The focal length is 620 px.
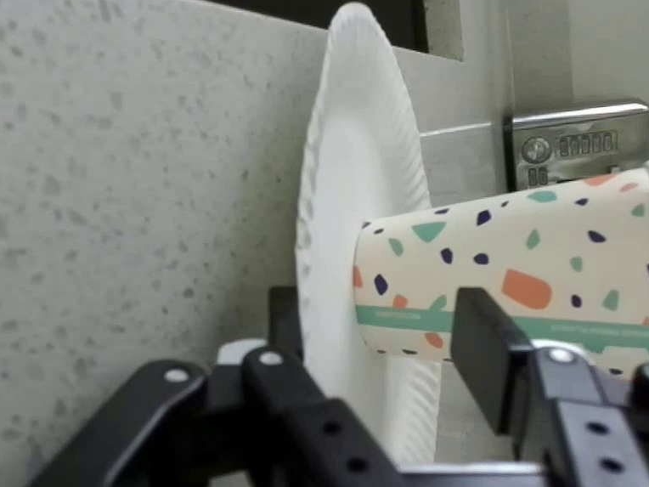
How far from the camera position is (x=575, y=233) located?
195mm

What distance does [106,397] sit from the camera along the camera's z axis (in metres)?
0.115

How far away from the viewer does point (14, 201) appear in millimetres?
98

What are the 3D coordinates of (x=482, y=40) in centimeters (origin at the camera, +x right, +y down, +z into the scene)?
(18.9, -24.5, 78.0)

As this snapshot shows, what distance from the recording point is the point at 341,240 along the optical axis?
9.27 inches

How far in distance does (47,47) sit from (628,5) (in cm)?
122.4

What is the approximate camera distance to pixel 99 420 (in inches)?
3.97

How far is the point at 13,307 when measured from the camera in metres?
0.096

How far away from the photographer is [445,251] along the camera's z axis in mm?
221

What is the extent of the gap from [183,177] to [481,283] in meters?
0.112

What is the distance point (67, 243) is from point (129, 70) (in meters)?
0.042

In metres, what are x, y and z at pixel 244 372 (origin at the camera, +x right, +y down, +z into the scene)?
(-0.016, 0.025, 0.120)

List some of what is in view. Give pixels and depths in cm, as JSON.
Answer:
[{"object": "white plate", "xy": [345, 191], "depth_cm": 24.2}, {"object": "paper cup", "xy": [468, 260], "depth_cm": 21.5}]

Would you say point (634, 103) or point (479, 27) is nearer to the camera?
point (479, 27)

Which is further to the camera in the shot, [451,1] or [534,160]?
[534,160]

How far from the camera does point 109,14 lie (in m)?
0.124

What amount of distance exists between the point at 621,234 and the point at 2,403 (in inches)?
6.56

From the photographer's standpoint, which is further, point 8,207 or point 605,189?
point 605,189
